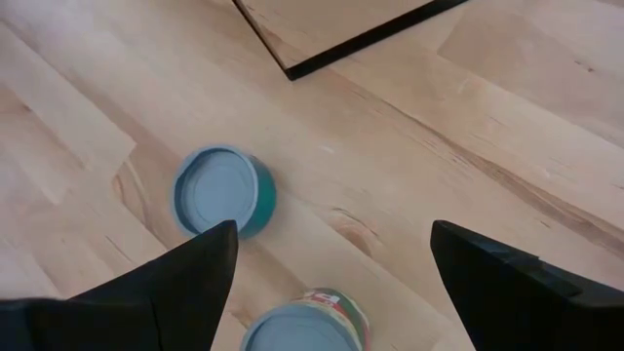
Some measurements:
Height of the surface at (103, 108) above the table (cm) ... 0.0
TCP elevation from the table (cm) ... 10.5
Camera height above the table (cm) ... 21.5
